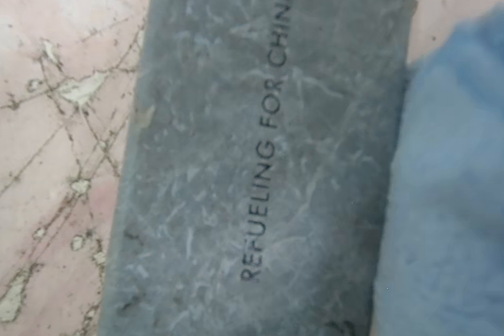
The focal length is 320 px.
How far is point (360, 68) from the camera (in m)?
0.078
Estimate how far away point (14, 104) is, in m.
0.104
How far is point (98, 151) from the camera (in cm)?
10.6
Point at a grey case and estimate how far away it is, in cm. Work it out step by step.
Pixel: (205, 201)
Edges: (122, 179), (383, 215)
Size in the image = √((383 - 122)² + (215 - 179)²) = 263 px
Real size ≈ 6.3 cm
Distance = focal length · real size / size in the image = 320 · 6.3 / 263 = 7.7 cm
